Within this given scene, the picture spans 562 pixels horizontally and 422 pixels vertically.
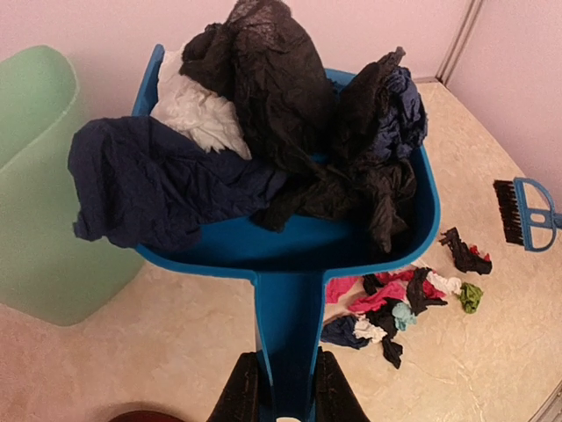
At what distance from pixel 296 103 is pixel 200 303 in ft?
1.054

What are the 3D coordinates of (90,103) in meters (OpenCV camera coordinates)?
(-0.324, -0.184, 0.437)

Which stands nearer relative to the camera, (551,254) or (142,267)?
(142,267)

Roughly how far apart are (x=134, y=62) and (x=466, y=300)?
61.5 cm

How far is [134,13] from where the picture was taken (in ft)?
1.167

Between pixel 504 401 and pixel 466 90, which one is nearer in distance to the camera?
pixel 504 401

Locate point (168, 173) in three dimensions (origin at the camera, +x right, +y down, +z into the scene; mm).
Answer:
(-38, -13, 99)

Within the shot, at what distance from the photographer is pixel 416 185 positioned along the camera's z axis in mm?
114

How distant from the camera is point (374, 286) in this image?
370mm

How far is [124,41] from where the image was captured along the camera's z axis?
1.259 ft

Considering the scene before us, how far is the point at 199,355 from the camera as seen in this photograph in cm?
32.9

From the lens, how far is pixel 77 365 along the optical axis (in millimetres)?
298

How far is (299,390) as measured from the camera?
0.078 metres

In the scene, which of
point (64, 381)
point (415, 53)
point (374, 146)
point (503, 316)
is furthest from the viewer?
point (415, 53)

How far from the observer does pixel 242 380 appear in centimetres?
7.4

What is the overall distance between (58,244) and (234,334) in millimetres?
221

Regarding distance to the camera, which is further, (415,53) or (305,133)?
(415,53)

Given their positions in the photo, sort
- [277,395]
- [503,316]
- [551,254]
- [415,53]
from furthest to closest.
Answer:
[415,53] → [551,254] → [503,316] → [277,395]

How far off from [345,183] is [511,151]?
777 mm

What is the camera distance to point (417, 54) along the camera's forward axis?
652 mm

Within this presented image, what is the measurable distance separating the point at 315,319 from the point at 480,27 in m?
0.852

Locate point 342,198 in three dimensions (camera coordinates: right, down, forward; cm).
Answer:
(2.3, -0.5, 11.3)

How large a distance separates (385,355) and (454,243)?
0.192 meters
